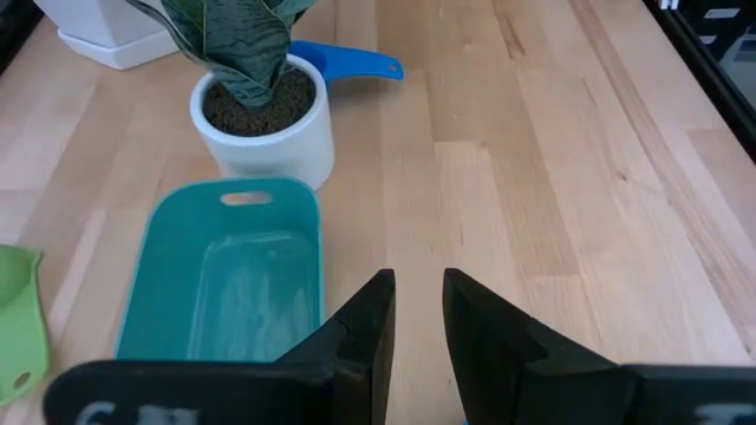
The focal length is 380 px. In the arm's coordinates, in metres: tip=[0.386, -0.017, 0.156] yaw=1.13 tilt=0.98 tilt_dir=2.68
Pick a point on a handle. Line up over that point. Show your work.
Handle: at (343, 63)
Where the gripper would land: (394, 397)
Offset right in the picture ~ -0.044 m
Offset up in the picture ~ 0.276 m
Picture right, in the arm's axes = (cos(yaw), sin(yaw)) = (cos(1.13), sin(1.13)) = (0.427, 0.904)
Picture up, in the arm's axes = (-sin(yaw), cos(yaw)) = (-0.904, 0.427)
Move = offset right * picture right + offset up * picture up = -0.044 * (0.427, 0.904) + 0.276 * (-0.904, 0.427) = (-0.268, 0.078) m
New position = tip + move = (0.386, -0.017) + (-0.268, 0.078) = (0.118, 0.061) m
Length of the move = sqrt((-0.268)**2 + 0.078**2) = 0.279 m
Lined up to begin with (within 0.02 m)? 0.279 >= 0.02, so no
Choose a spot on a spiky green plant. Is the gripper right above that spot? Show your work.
Spiky green plant: at (229, 33)
Where the gripper would land: (394, 397)
Offset right in the picture ~ -0.089 m
Offset up in the picture ~ 0.145 m
Picture right, in the arm's axes = (cos(yaw), sin(yaw)) = (cos(1.13), sin(1.13)) = (0.427, 0.904)
Picture up, in the arm's axes = (-sin(yaw), cos(yaw)) = (-0.904, 0.427)
Move = offset right * picture right + offset up * picture up = -0.089 * (0.427, 0.904) + 0.145 * (-0.904, 0.427) = (-0.169, -0.019) m
New position = tip + move = (0.386, -0.017) + (-0.169, -0.019) = (0.217, -0.036) m
Length of the move = sqrt((-0.169)**2 + (-0.019)**2) = 0.170 m
Lined up (within 0.02 m)? 0.170 >= 0.02, so no
